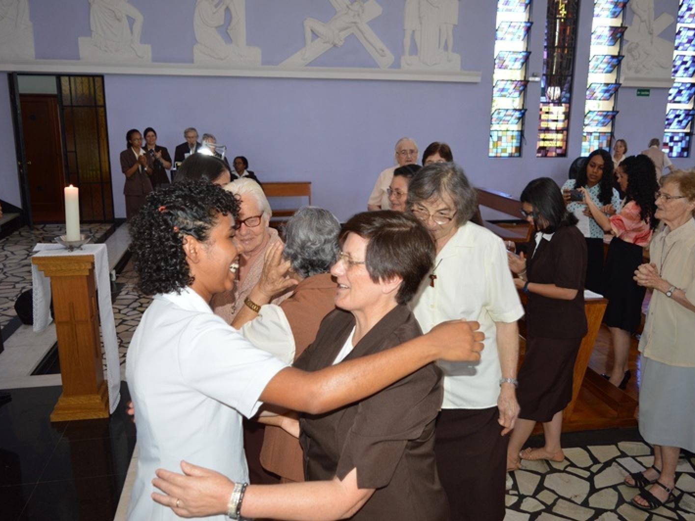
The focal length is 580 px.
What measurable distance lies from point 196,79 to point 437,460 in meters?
9.30

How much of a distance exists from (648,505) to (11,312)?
5.69 m

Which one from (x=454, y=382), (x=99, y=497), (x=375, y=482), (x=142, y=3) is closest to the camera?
(x=375, y=482)

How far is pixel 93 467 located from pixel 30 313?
2729 mm

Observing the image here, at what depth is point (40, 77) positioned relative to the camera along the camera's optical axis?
1012 cm

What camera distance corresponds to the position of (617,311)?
426cm

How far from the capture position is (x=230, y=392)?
1.22 m

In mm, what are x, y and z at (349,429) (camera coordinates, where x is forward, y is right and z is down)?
(1304, 5, 380)

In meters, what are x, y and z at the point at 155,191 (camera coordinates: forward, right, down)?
(1.47, -0.49, -0.17)

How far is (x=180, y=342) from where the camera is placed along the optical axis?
1281 mm

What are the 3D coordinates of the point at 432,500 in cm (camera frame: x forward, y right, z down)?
(135, 20, 56)

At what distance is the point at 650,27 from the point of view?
11386mm

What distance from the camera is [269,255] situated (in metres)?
1.89

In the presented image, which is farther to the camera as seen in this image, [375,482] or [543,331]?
[543,331]

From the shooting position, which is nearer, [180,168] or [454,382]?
[454,382]

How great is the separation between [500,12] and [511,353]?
10.4 metres

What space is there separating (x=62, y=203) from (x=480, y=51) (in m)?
8.34

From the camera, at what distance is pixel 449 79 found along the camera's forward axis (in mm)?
10853

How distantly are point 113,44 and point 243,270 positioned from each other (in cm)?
878

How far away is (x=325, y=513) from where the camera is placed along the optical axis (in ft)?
4.04

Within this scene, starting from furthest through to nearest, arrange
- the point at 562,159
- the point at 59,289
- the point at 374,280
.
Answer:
the point at 562,159 → the point at 59,289 → the point at 374,280

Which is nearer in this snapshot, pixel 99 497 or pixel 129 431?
pixel 99 497

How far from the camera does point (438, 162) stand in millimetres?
2348
